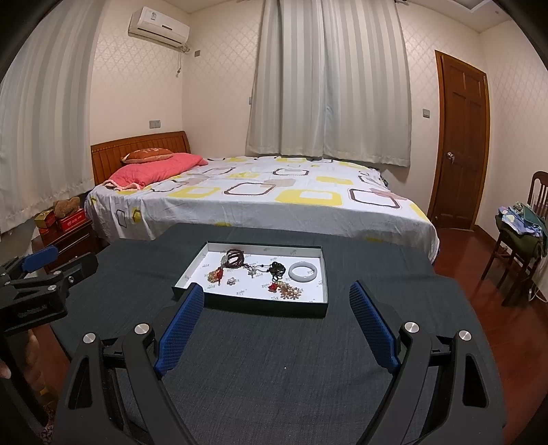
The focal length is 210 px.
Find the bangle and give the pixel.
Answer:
[302,271]

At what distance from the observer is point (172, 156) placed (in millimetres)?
1596

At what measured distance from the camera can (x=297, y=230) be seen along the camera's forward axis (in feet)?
2.469

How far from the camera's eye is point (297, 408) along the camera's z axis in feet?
0.699

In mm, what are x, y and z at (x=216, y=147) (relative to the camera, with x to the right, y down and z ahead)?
(-693, -946, 2229)

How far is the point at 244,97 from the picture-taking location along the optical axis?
1.928m

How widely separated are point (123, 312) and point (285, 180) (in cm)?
97.3

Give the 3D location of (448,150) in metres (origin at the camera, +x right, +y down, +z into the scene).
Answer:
(1.816, -0.836, 1.552)

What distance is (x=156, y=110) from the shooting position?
5.629 ft

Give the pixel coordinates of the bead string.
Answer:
[235,258]

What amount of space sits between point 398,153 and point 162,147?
7.952 feet

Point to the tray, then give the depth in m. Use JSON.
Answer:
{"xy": [322, 274], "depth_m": 0.481}

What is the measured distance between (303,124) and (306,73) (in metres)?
0.558

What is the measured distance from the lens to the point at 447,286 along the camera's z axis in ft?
1.318

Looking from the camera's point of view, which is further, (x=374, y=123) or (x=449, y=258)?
(x=374, y=123)

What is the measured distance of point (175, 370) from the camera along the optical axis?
10.11 inches

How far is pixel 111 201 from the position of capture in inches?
39.00

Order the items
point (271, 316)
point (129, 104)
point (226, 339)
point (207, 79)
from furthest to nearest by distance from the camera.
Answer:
point (207, 79)
point (129, 104)
point (271, 316)
point (226, 339)

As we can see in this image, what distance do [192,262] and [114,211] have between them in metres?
0.930

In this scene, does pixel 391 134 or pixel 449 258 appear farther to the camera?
pixel 391 134
